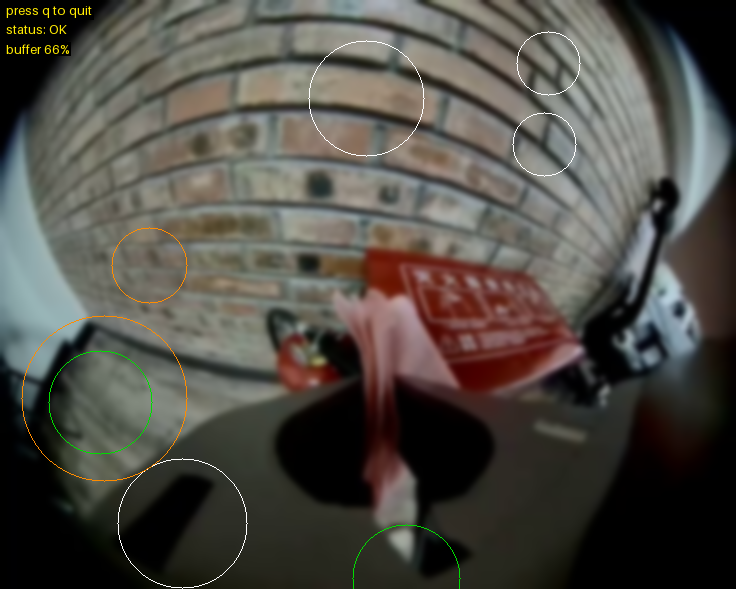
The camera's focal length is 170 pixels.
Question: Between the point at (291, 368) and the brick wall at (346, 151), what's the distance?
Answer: 284 mm

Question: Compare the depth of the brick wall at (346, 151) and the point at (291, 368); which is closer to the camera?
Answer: The brick wall at (346, 151)

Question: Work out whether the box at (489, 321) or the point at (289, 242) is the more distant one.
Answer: The point at (289, 242)

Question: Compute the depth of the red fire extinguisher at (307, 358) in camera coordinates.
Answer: 198 mm

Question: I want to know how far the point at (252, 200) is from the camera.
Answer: 188 mm

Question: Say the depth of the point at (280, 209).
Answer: 203 mm

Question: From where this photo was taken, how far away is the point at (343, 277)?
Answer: 287 mm

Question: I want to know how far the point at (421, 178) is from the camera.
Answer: 196 mm

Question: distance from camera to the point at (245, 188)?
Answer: 175 mm

